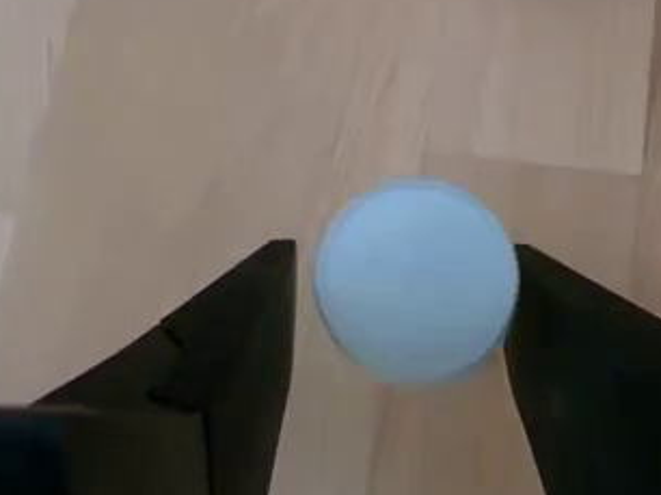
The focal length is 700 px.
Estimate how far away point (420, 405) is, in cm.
14.5
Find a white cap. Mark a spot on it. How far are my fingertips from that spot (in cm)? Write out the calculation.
Where the fingertips would meet: at (401, 279), depth ≈ 11.0 cm
White cap: at (413, 286), depth ≈ 9.1 cm
Forward = object depth − fingertip depth = 9.1 − 11.0 = -1.9 cm
Right of the fingertips ≈ 0.0 cm
Down from the fingertips ≈ -0.2 cm
Straight-line distance = √(forward² + right² + down²) = √((-1.9)² + 0.0² + (-0.2)²) = 1.9 cm
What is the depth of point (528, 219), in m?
0.151
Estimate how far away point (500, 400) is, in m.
0.142
